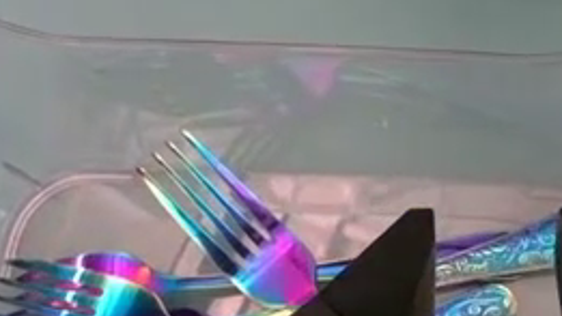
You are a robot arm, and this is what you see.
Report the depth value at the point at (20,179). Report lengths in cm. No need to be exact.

Maybe 29 cm.

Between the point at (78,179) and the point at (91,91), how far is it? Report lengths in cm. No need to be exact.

Roughly 4 cm.

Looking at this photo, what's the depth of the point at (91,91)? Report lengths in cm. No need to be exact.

29 cm.

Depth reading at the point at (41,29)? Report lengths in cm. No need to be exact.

Roughly 31 cm.

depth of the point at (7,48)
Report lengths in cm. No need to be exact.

Depth: 31 cm.

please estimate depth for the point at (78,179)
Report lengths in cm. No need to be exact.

Approximately 28 cm.

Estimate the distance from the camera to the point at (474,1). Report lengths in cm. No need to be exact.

Approximately 28 cm.

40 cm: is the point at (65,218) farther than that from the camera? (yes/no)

No.

